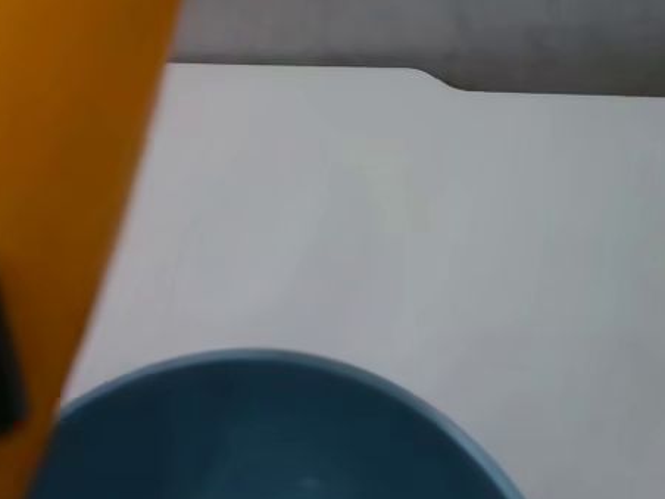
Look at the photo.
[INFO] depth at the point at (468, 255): 47.3 cm
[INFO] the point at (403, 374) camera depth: 42.4 cm
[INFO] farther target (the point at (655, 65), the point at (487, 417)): the point at (655, 65)
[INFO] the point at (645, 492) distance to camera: 33.9 cm
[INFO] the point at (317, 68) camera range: 68.9 cm
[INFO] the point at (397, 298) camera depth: 46.6 cm
